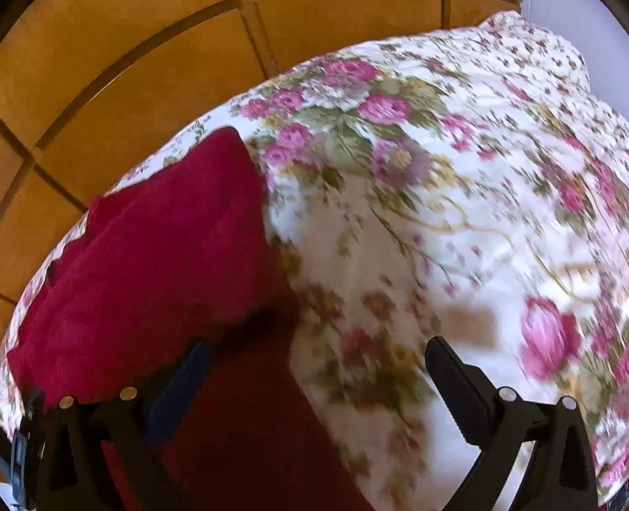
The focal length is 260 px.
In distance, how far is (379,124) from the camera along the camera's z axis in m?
0.221

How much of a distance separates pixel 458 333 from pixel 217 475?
16.3cm

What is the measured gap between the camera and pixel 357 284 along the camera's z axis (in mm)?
154

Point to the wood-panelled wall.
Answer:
[105, 69]

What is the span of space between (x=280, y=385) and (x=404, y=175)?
0.572ft

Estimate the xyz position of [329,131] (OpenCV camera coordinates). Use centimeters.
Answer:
(1.4, -11.7, 22.5)

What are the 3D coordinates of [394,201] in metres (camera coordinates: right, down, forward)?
(0.058, -0.040, 0.182)

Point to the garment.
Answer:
(147,255)

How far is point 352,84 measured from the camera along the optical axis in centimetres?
25.4

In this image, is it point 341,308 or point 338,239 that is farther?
point 338,239

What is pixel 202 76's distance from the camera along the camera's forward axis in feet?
0.929

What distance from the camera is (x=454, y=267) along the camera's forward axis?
0.147 metres

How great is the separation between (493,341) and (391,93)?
260 mm

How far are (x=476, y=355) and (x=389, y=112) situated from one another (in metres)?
0.229

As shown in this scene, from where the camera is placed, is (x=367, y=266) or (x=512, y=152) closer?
(x=367, y=266)

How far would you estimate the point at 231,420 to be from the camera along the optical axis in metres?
0.120

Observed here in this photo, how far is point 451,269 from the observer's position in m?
0.146

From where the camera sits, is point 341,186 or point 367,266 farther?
point 341,186

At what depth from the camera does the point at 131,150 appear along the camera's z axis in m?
0.308
